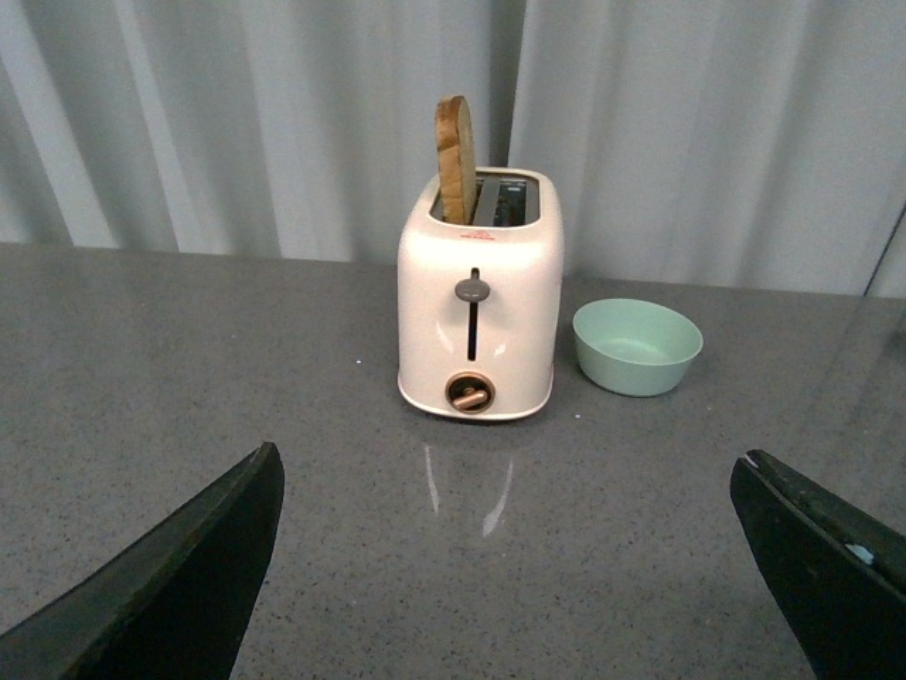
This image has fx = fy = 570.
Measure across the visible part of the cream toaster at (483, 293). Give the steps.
Real span ≈ 12.1 cm
Edge pixels: (398, 293), (559, 293)
Span in the image = 559 − 398 = 161 px
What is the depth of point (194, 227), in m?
0.756
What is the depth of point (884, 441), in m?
0.469
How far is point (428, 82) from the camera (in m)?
0.612
